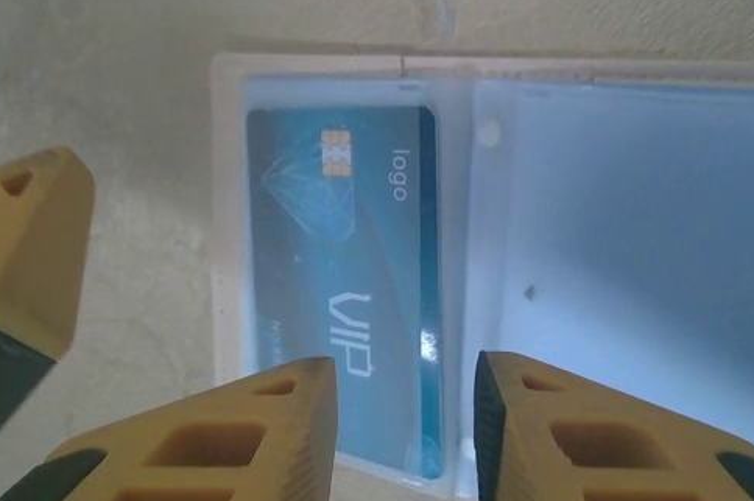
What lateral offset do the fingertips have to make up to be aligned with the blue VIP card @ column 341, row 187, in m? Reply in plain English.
The horizontal offset in the image from the tool tip to the blue VIP card @ column 341, row 187 is 0.017 m to the left.

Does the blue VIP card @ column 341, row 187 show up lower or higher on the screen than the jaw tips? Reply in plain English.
In the image, the blue VIP card @ column 341, row 187 appears higher than the jaw tips.

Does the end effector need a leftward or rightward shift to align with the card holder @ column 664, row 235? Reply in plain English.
With the gripper as reference, the card holder @ column 664, row 235 sits to the right.

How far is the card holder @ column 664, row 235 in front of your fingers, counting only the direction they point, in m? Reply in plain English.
Moving straight along its axis, the tool tip reaches the level of the card holder @ column 664, row 235 after 0.027 m.

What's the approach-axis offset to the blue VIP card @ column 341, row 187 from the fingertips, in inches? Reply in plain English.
To be level with the blue VIP card @ column 341, row 187, the gripper must still advance 2.5 in.

